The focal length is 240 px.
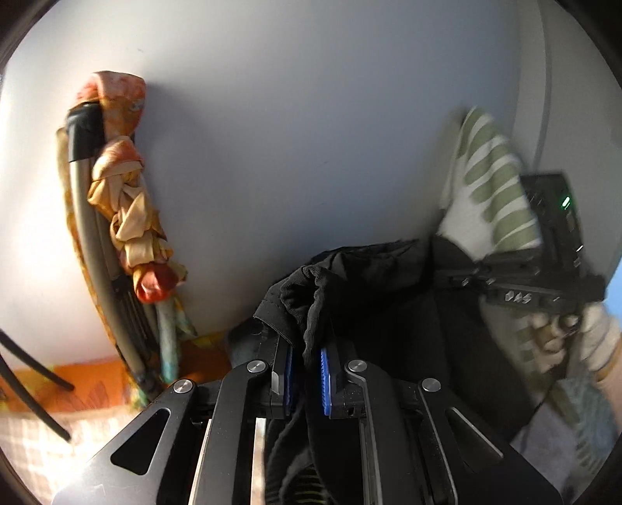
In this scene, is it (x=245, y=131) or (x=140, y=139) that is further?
(x=245, y=131)

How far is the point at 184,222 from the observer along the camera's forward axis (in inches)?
8.21

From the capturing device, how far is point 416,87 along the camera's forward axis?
26.7cm

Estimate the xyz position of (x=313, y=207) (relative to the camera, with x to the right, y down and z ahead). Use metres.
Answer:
(0.007, -0.062, 0.290)

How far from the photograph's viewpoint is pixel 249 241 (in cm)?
26.4

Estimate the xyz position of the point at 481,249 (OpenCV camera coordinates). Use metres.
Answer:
(0.323, -0.016, 0.360)

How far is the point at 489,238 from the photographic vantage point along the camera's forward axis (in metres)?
0.35

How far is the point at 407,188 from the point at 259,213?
0.27 m

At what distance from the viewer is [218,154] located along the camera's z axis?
19.4cm

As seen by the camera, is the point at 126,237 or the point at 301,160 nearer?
the point at 126,237

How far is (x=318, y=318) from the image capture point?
3.71 inches

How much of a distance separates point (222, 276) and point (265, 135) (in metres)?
0.16

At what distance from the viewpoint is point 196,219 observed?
21.4cm

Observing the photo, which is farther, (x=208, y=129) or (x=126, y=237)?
(x=208, y=129)

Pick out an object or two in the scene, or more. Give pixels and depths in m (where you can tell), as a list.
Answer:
- checked bed cover (35,447)
- grey wall (311,135): 0.235 m
- black pants (389,311)

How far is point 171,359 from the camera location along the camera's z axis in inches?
7.55

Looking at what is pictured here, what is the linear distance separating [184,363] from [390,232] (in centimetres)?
38.7

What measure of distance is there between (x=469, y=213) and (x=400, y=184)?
0.505 feet
